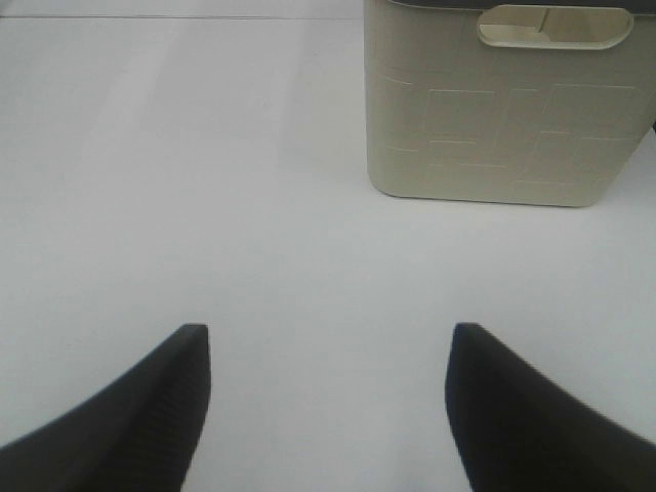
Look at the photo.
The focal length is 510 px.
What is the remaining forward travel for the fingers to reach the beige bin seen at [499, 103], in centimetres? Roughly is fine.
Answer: 28 cm
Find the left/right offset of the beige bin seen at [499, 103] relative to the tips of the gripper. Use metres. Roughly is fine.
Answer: Right by 0.13 m
